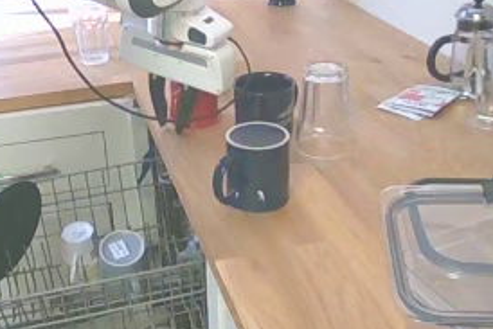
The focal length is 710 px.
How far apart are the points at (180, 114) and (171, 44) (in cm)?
12.7
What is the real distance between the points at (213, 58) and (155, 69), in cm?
12.0
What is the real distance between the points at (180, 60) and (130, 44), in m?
0.098
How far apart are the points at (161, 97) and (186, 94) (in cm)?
5.3
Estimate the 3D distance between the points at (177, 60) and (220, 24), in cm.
9.0
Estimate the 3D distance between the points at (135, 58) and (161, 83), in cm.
5.7
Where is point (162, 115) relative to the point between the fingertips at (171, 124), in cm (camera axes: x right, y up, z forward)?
-1.5, 1.5, -0.8
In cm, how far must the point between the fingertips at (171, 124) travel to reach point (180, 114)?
4.2
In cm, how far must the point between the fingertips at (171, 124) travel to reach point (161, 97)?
5.3
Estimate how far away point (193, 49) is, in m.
1.044
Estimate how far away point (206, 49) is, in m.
1.032
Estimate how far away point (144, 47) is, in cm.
111.2
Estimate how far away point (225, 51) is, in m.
1.046
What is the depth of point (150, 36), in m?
1.097
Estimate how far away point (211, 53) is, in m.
1.031
